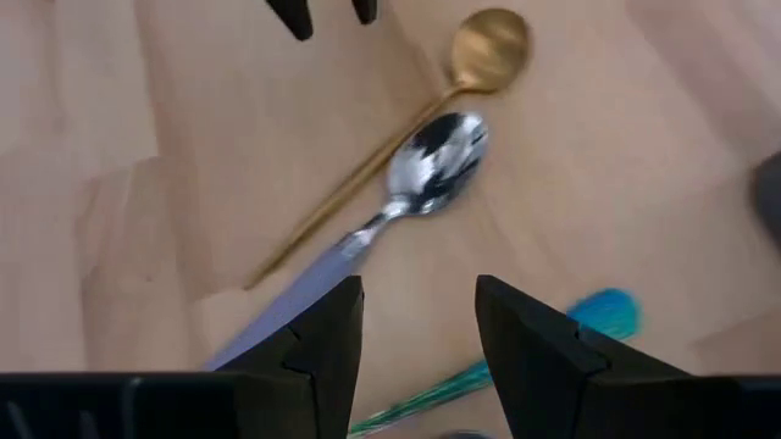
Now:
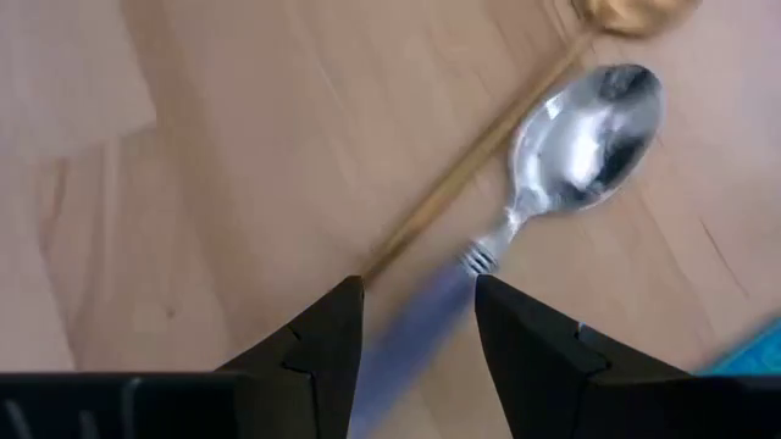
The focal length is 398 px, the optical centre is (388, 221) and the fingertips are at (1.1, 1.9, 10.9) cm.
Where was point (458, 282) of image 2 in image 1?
[340, 261]
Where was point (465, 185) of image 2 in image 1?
[353, 195]
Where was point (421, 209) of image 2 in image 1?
[320, 211]
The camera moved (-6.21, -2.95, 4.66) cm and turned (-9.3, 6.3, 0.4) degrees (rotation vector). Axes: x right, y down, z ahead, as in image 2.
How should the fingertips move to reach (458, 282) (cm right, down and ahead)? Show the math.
Same point in image 1: (340, 261)
Lens distortion: small
With the camera's turn undone = (340, 261) rotated by (9.3, -6.3, -0.4) degrees = (295, 197)
Parallax in x = 295 - 458 = -163 px
Pixels from centre = 295 - 388 = -93 px
Depth = (focal length * move right - pixels from centre * move ahead) / parallax = (398 * (-6.21) - (-93) * 4.66) / (-163) = (-2471.58 - (-433.38)) / (-163) = -2038.2 / (-163) = 12.5 cm
Right of the camera = (x - centre x) * depth / focal length = (458 - 388) * 12.5 / 398 = 2.2 cm
Down from the camera = (y - centre y) * depth / focal length = (282 - 221) * 12.5 / 398 = 1.9 cm
Offset = (right, down, depth) - fingertips = (2.2, 1.9, 12.5) - (1.1, 1.9, 10.9) = (1.1, 0.0, 1.6) cm
If I closed now, would that point be between the fingertips? maybe
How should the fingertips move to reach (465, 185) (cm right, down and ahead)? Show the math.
Same point in image 1: (353, 195)
Lens distortion: small
With the camera's turn undone = (353, 195) rotated by (9.3, -6.3, -0.4) degrees = (306, 128)
Parallax in x = 306 - 465 = -159 px
Pixels from centre = 306 - 388 = -82 px
Depth = (focal length * move right - pixels from centre * move ahead) / parallax = (398 * (-6.21) - (-82) * 4.66) / (-159) = (-2471.58 - (-382.12)) / (-159) = -2089.46 / (-159) = 13.1 cm
Right of the camera = (x - centre x) * depth / focal length = (465 - 388) * 13.1 / 398 = 2.5 cm
Down from the camera = (y - centre y) * depth / focal length = (185 - 221) * 13.1 / 398 = -1.2 cm
Offset = (right, down, depth) - fingertips = (2.5, -1.2, 13.1) - (1.1, 1.9, 10.9) = (1.4, -3.1, 2.2) cm
If I closed now, would that point be between the fingertips? no
